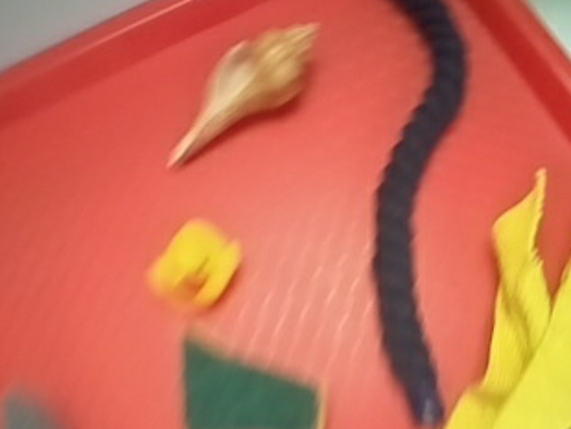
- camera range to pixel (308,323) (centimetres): 26
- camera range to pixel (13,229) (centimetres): 29
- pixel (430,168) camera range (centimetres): 28
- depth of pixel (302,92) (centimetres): 30
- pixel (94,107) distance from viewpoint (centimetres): 31
